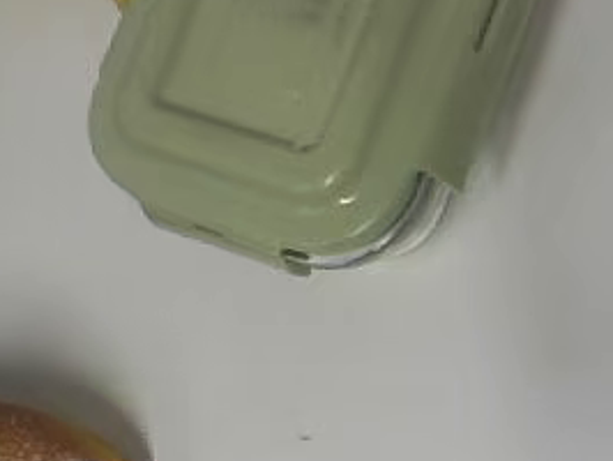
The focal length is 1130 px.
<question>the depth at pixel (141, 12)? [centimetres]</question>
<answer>31.4 centimetres</answer>
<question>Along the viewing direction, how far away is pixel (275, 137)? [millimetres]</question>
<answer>285 millimetres</answer>
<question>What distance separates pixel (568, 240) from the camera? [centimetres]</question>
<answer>30.4 centimetres</answer>
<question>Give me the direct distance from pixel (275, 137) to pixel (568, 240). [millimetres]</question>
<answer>85 millimetres</answer>
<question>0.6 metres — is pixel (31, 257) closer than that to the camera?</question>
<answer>yes</answer>
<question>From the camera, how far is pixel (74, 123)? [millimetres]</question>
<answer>390 millimetres</answer>
